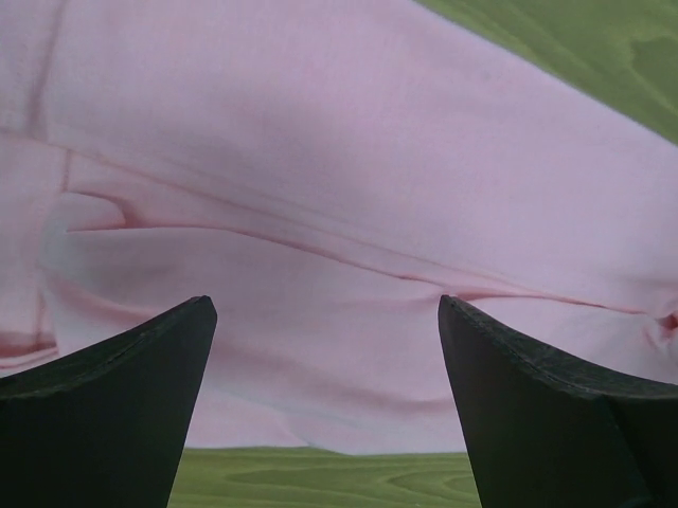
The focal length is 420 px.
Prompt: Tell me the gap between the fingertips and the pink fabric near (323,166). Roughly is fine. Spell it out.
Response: Seven centimetres.

